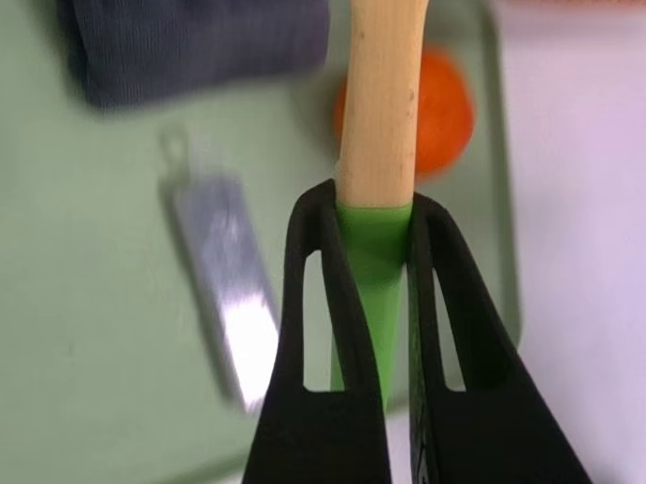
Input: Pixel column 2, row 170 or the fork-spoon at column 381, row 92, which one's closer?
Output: the fork-spoon at column 381, row 92
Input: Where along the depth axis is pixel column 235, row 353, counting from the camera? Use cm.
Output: 31.9 cm
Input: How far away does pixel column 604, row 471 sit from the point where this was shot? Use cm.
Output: 50.5 cm
